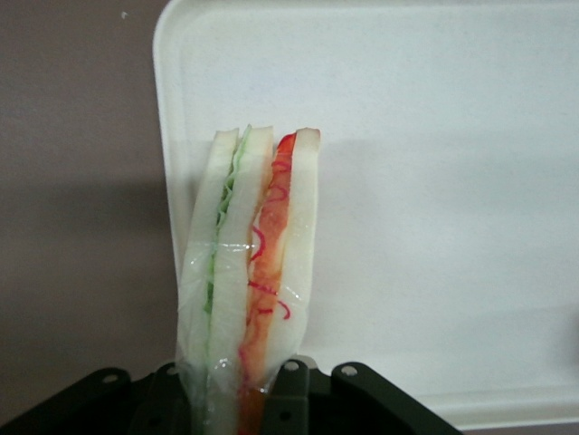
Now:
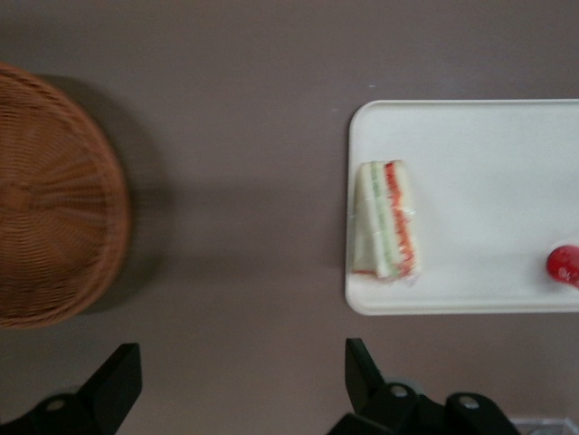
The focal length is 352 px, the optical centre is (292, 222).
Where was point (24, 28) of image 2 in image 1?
out of view
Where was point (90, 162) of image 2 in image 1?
out of view
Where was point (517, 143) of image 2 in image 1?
[530, 80]
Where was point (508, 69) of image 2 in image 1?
out of view
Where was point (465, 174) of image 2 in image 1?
[424, 149]
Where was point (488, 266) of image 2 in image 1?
[480, 335]
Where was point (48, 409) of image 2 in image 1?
on the gripper
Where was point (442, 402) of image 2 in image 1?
on the gripper
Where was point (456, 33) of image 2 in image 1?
out of view
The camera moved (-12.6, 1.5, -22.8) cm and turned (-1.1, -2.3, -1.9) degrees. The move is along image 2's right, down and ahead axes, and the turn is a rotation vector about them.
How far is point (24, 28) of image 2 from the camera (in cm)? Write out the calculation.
In image 1: out of view, so can't triangulate
Depth by eye: about 39.2 cm
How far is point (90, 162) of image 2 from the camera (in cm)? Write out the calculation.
In image 1: out of view, so can't triangulate
Depth by eye: about 40.9 cm
